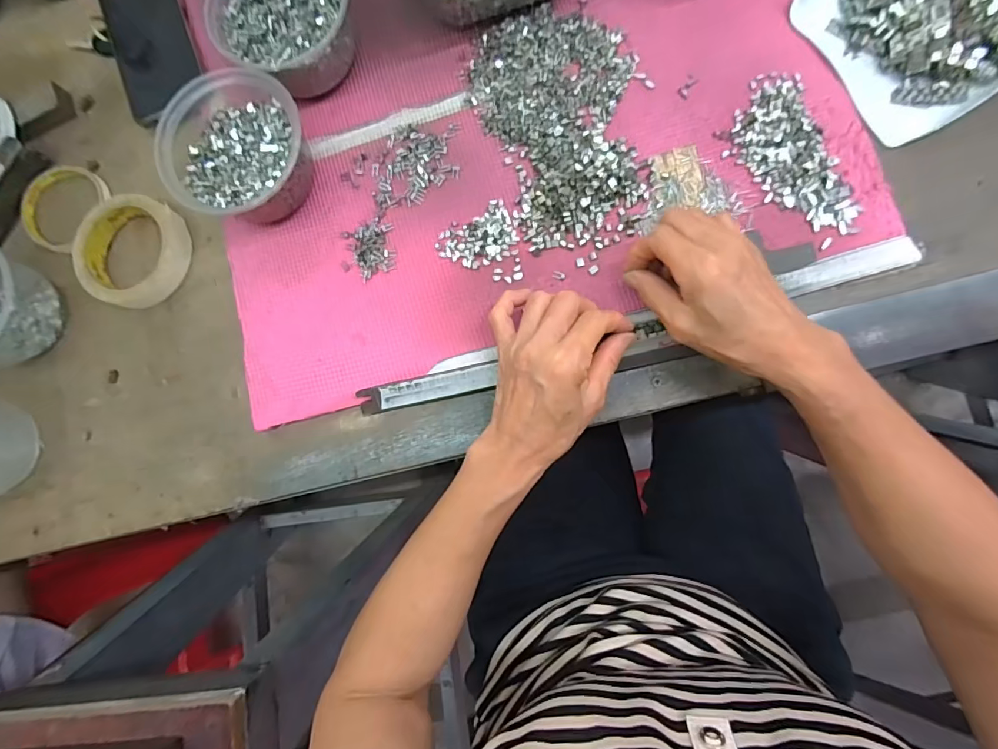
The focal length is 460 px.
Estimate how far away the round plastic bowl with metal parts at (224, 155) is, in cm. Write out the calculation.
Opposite edges: (153, 145), (308, 146)
True size: about 12.8 cm
Size in pixels = sqrt((308 - 153)^2 + (146 - 145)^2) = 155 px
Depth = focal length * true size / size in pixels = 460 * 12.8 / 155 = 38.0 cm
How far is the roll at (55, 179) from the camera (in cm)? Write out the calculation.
Opposite edges: (86, 168), (33, 241)
True size: about 8.6 cm
Size in pixels = sqrt((86 - 33)^2 + (241 - 168)^2) = 90 px
Depth = focal length * true size / size in pixels = 460 * 8.6 / 90 = 44.0 cm
